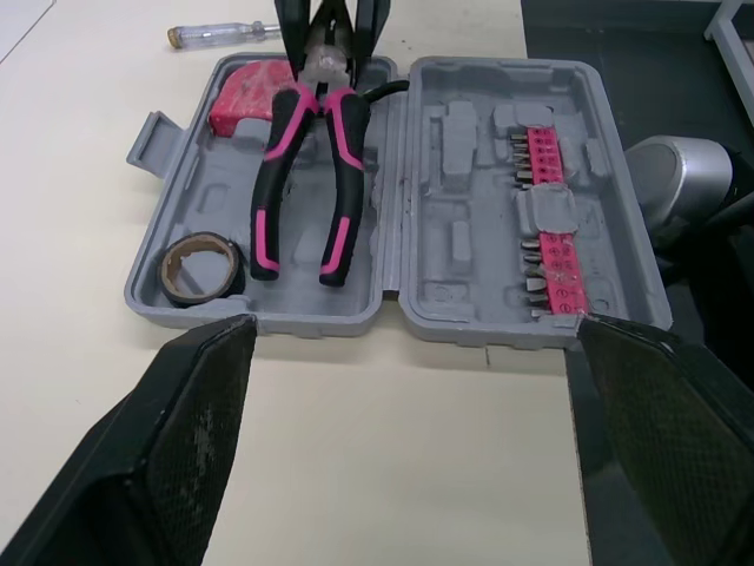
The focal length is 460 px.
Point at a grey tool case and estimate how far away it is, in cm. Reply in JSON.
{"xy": [445, 223], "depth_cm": 24.1}
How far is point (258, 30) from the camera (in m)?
0.353
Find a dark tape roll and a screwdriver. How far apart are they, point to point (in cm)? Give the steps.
Dark tape roll: at (197, 242), depth ≈ 23.1 cm
Screwdriver: at (218, 34), depth ≈ 35.1 cm
Gap in the image plane ≈ 17.3 cm
Depth gap = 35.1 - 23.1 = 12.0 cm
Total distance = √(gap in the image plane² + depth gap²) = √(17.3² + 12.0²) = 21.1 cm
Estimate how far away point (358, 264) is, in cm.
23.0
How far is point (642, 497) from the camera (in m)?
0.077
